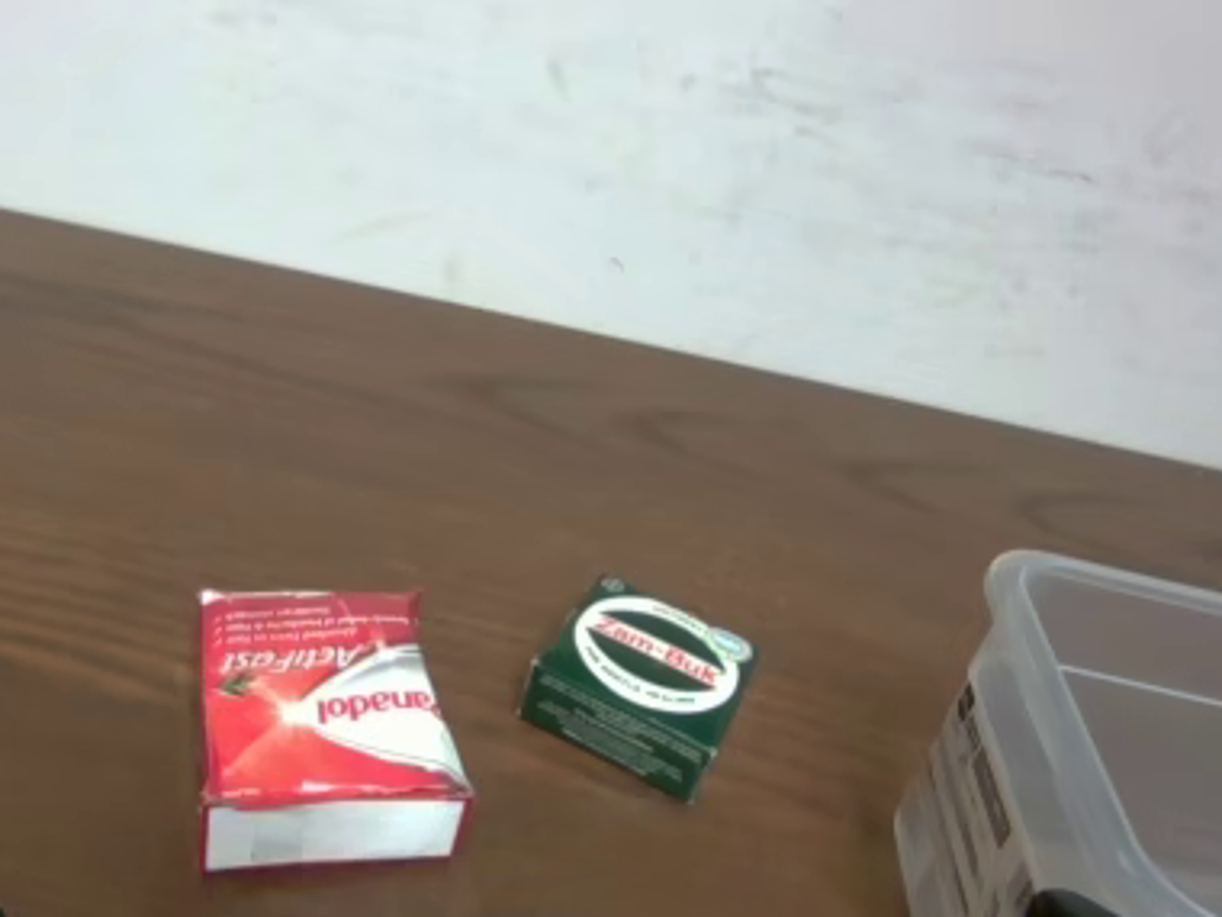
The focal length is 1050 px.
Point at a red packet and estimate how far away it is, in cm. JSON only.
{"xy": [336, 783], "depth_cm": 26.7}
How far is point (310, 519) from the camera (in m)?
0.412
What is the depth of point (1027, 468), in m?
0.568
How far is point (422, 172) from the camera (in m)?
0.559
